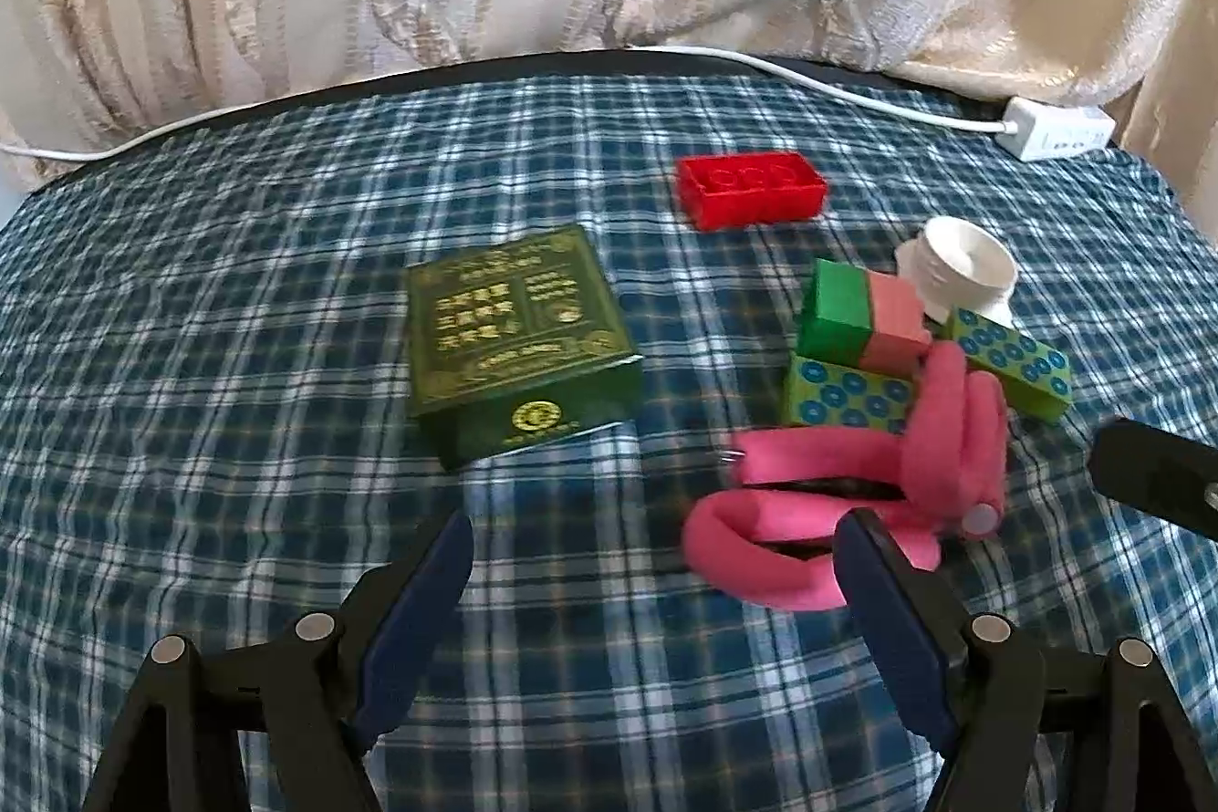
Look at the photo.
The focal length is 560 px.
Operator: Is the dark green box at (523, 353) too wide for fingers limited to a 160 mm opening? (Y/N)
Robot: N
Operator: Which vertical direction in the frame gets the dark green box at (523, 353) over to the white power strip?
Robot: up
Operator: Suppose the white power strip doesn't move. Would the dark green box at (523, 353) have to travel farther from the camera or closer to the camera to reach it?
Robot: farther
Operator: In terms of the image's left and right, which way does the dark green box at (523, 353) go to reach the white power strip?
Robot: right
